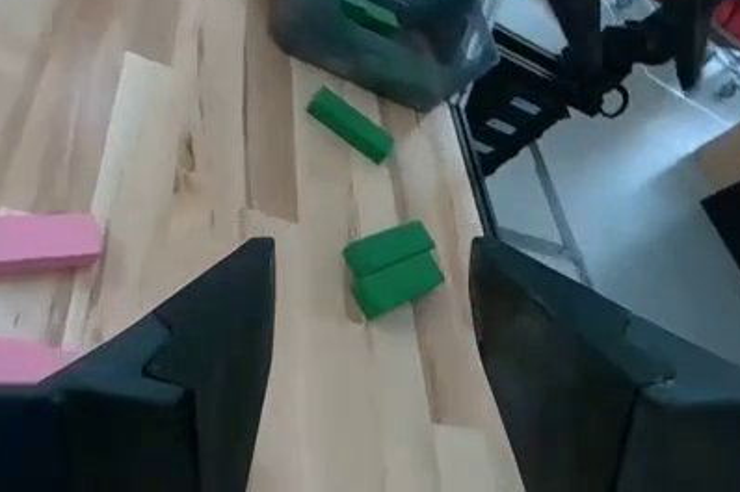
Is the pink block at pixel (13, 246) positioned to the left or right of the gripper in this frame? Left, no doubt.
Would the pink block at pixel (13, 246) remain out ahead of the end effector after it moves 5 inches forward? Yes.
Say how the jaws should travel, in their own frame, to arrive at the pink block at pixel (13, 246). It's 6.1 inches left, 3.0 inches down and 6.1 inches forward in the gripper's frame.
